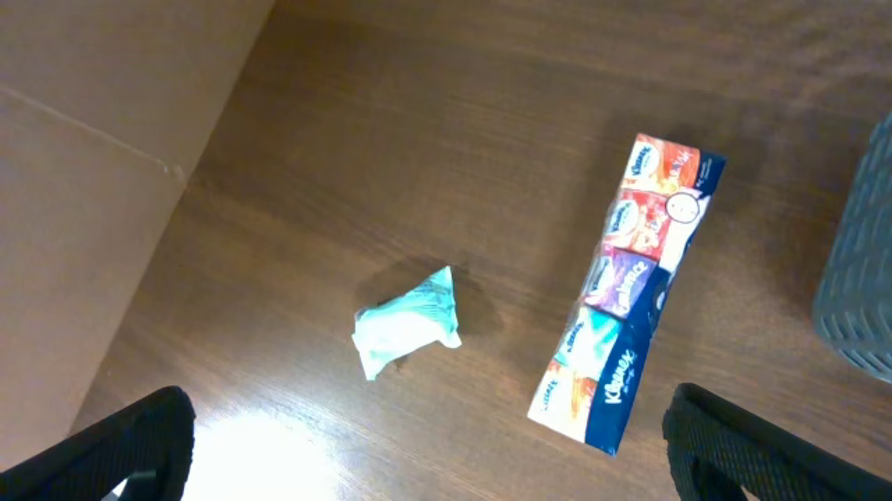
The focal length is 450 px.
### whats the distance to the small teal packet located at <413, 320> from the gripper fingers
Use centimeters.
34.2 centimetres.

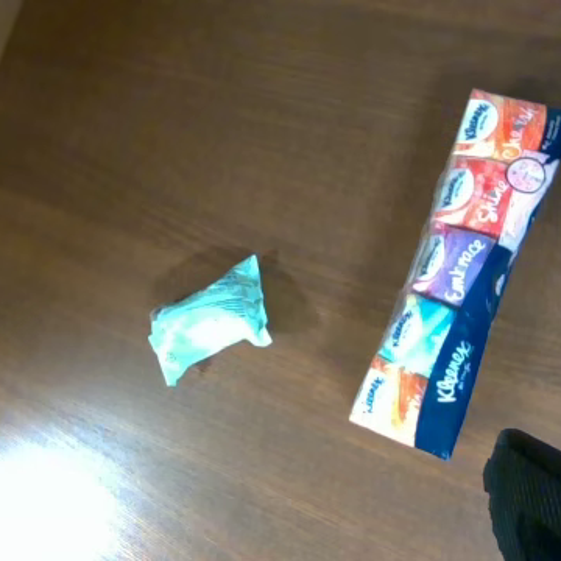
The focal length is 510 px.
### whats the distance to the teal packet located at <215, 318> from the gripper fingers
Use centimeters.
33.5 centimetres.

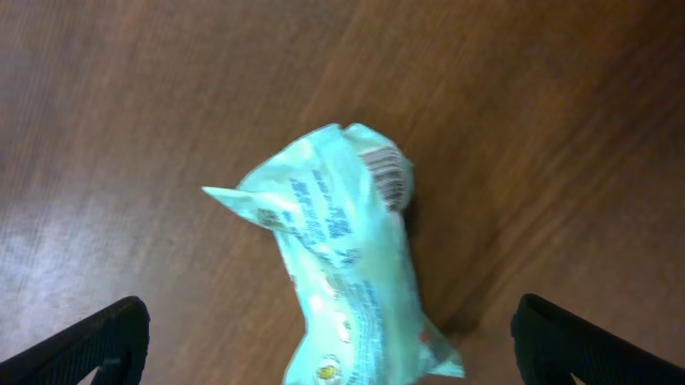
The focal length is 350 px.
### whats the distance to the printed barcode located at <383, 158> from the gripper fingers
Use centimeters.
5.7 centimetres.

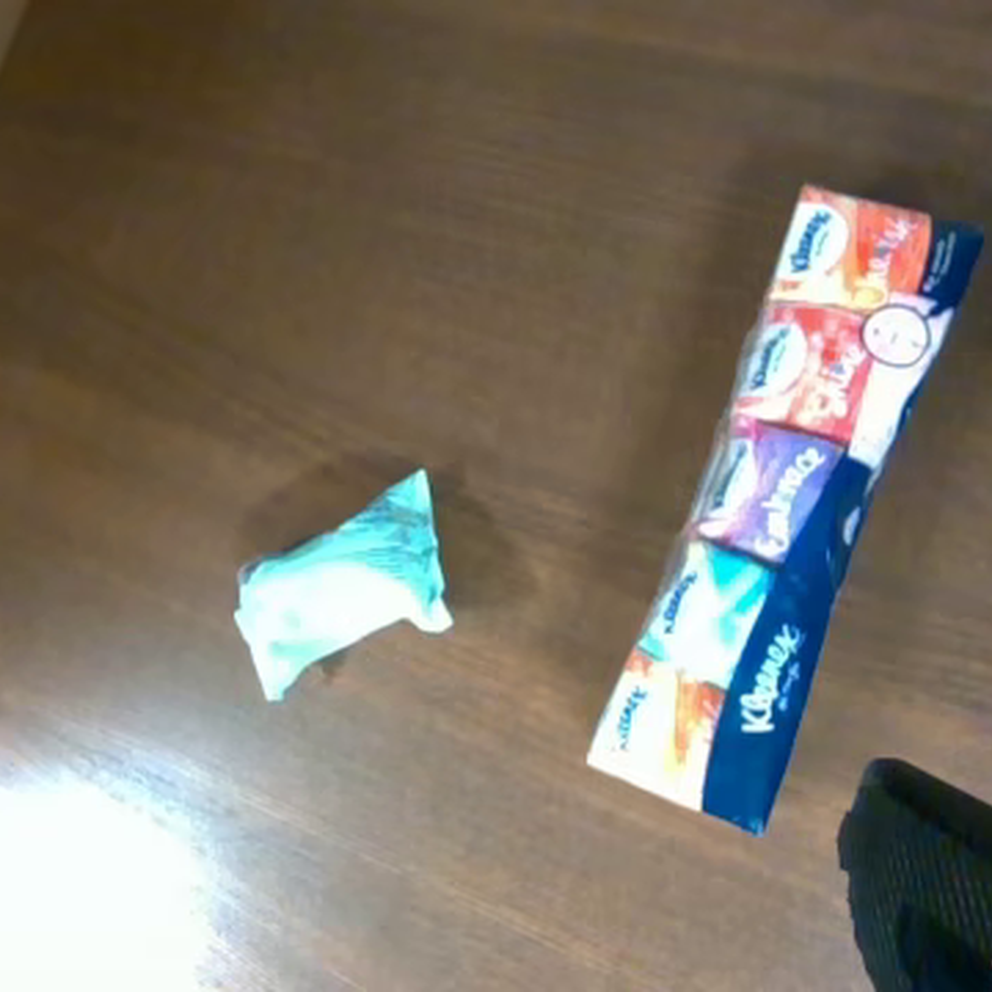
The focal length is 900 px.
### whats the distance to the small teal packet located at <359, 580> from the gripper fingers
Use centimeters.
33.6 centimetres.

